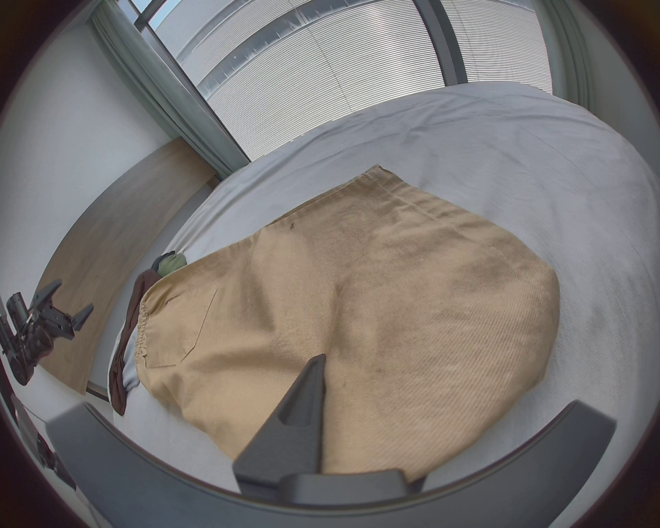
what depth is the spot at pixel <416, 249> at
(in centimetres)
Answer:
about 13 centimetres
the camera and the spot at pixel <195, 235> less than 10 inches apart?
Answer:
nope
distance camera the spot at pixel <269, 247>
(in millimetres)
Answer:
about 221 millimetres
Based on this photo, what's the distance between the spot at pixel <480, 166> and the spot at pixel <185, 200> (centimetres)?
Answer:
about 130 centimetres
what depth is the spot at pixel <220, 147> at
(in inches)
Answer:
about 36 inches
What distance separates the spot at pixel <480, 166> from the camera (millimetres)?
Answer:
about 148 millimetres
